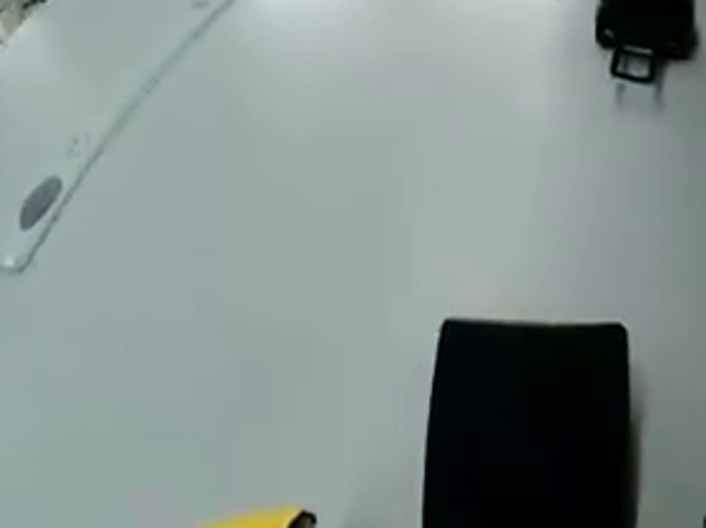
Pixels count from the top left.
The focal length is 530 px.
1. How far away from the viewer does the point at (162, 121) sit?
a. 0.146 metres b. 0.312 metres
b.
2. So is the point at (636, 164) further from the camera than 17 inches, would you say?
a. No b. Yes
a.
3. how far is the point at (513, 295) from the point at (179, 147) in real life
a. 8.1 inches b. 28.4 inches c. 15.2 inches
a.
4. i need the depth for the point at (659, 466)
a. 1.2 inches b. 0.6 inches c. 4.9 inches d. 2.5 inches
c.
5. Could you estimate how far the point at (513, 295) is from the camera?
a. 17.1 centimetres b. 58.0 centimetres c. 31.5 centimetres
a.
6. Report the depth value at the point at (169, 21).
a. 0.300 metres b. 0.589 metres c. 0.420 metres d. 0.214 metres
c.
